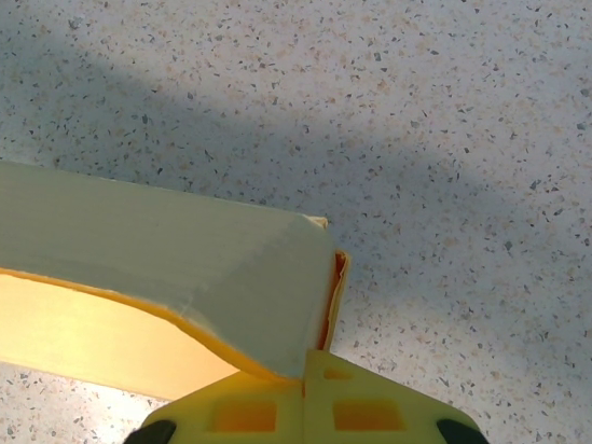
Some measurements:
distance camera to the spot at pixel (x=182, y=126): 217 mm
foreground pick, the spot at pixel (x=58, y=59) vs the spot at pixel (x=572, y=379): the spot at pixel (x=572, y=379)
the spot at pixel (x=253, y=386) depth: 75 mm
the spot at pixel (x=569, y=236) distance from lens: 191 mm
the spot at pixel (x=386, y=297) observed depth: 195 mm
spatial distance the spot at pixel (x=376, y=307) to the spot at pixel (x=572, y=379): 90 mm
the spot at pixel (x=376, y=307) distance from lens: 195 mm
